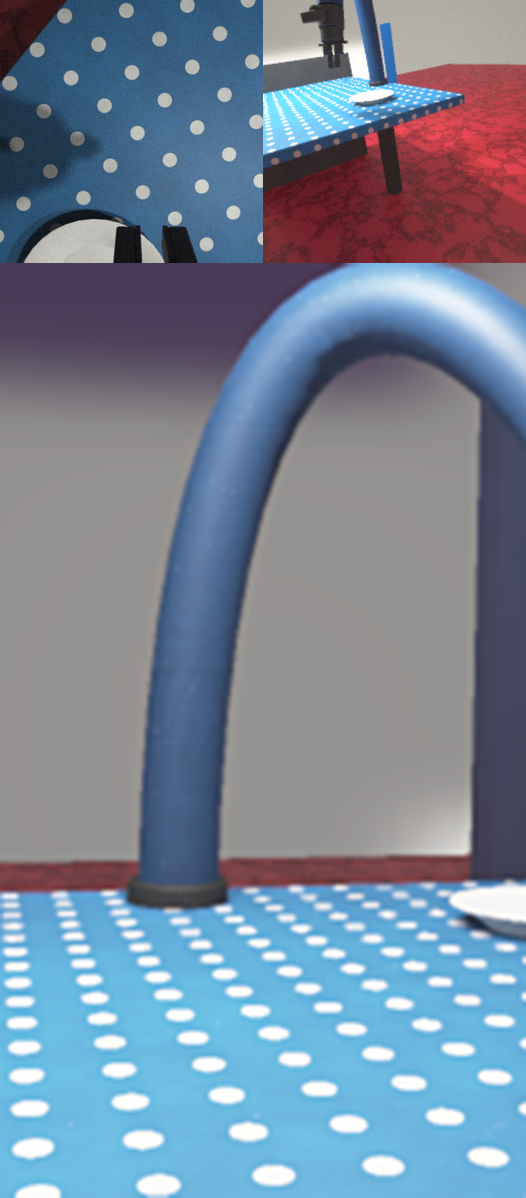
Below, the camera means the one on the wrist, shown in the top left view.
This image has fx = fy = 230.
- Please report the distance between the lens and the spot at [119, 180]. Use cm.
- Somewhere near 24.4 centimetres.
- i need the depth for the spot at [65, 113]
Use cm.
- Roughly 24.0 centimetres.
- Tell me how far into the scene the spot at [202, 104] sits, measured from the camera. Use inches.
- The spot at [202, 104] sits about 9.6 inches away.
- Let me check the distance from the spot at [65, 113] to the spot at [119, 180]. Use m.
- 0.088 metres or so.
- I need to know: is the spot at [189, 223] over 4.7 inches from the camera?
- yes
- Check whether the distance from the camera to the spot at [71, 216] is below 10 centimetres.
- no
